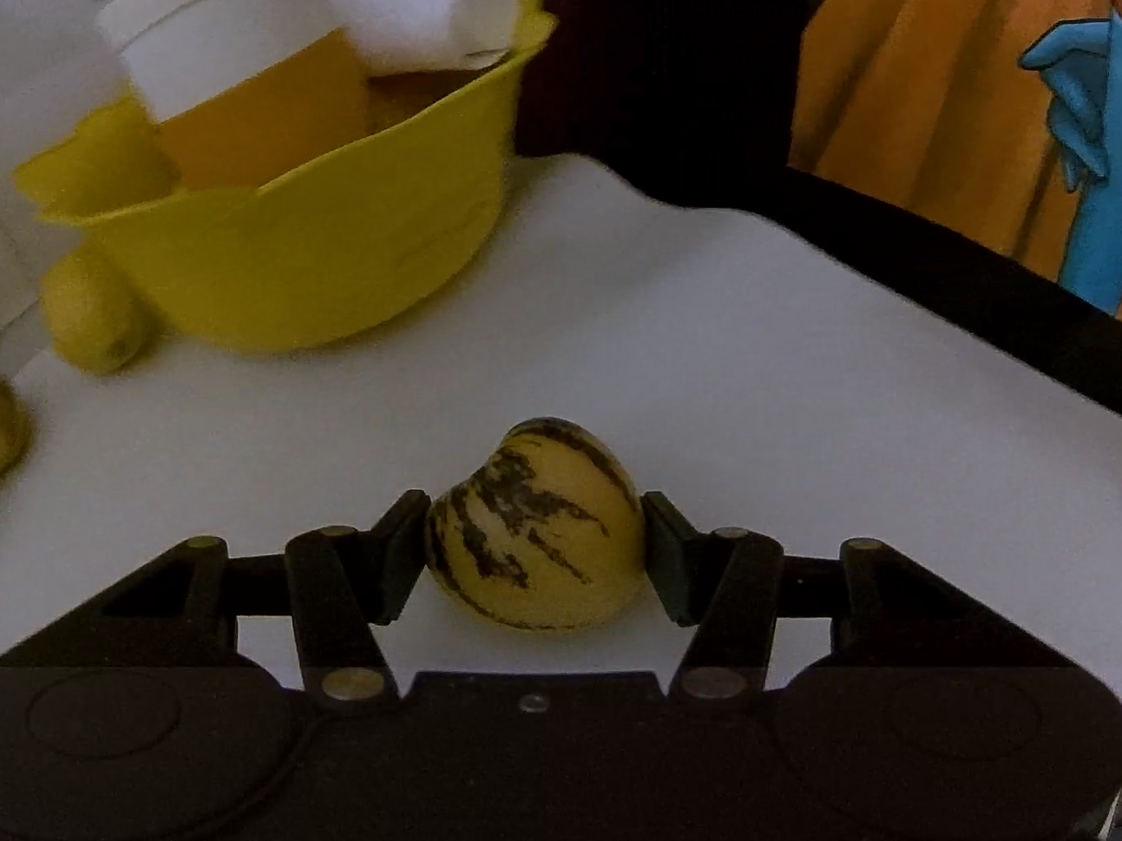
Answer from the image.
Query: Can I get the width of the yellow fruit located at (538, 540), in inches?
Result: 1.8
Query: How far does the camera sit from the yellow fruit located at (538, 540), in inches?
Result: 4.6
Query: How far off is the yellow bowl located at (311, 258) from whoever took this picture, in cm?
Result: 17.2
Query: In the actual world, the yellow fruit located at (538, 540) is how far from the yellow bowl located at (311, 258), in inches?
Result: 4.3
